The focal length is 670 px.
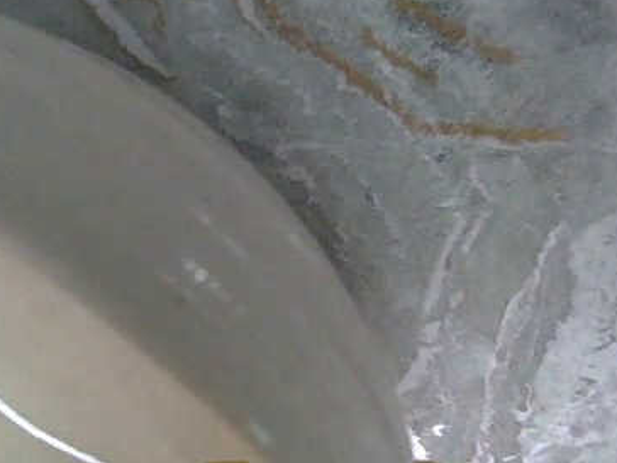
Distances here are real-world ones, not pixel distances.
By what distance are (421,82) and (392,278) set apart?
3.1 centimetres

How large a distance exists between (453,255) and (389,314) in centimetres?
1.5

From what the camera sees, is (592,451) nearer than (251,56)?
No

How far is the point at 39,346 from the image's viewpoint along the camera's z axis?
0.369 feet

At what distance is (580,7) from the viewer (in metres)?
0.08

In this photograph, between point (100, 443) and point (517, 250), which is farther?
point (100, 443)

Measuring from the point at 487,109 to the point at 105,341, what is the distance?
69 millimetres

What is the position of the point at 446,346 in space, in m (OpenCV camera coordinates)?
(0.023, 0.019, 0.108)

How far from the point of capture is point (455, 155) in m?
0.09

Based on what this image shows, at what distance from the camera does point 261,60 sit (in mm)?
91

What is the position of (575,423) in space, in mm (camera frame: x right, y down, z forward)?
(45, 33, 111)

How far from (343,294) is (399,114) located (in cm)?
2.9

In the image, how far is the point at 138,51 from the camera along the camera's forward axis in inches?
3.68

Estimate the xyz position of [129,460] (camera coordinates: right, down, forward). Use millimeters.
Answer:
(-33, 42, 120)

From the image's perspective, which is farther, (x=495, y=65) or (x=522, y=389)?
(x=522, y=389)

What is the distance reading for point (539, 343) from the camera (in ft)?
0.34

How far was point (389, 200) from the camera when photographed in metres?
0.10

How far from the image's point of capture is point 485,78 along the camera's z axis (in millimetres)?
87

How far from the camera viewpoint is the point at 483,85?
0.09 metres

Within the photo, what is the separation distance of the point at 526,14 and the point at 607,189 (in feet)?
0.09

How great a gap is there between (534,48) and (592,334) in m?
0.05
